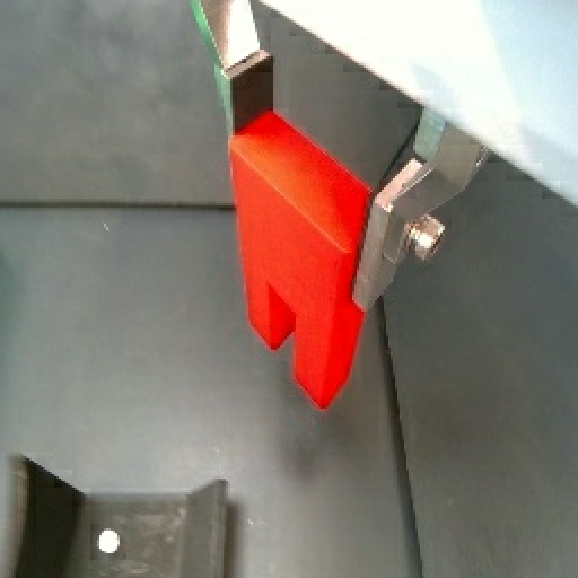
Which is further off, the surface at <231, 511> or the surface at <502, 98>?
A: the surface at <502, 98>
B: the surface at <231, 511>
B
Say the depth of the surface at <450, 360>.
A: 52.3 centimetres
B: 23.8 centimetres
B
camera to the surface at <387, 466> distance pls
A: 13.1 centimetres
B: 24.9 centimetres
B
